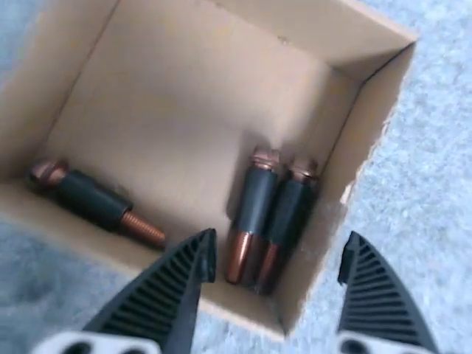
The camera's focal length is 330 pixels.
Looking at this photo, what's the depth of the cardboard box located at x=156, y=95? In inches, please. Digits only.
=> 7.5
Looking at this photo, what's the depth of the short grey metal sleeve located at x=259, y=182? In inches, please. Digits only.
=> 6.9
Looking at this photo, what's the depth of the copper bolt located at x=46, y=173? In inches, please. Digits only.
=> 6.6
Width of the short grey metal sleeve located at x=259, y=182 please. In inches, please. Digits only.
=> 0.6
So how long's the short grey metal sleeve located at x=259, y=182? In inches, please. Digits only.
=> 1.3
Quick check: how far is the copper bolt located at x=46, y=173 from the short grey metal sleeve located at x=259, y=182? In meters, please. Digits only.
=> 0.108
